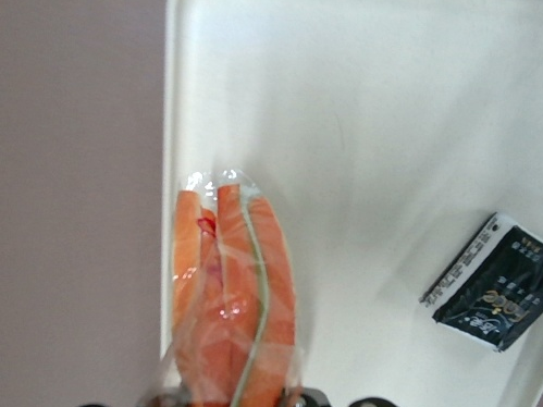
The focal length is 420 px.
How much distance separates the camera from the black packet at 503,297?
9.4 inches
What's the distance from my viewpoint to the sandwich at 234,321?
5.1 inches
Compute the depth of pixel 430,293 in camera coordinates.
10.6 inches
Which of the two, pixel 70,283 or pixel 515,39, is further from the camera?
pixel 70,283
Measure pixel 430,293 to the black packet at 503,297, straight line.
1.7 inches
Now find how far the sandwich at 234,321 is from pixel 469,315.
6.8 inches
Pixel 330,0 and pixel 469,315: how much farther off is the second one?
1.3 inches
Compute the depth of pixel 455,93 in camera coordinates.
9.0 inches
